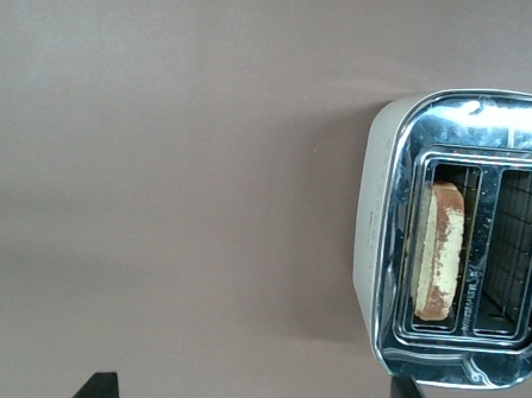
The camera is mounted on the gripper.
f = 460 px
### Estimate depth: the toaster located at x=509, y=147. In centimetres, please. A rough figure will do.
35 centimetres.

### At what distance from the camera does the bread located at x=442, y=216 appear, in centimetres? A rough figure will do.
32 centimetres.

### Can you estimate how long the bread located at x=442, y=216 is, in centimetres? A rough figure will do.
10 centimetres.

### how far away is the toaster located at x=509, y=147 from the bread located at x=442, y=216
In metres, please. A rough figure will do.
0.08 metres.

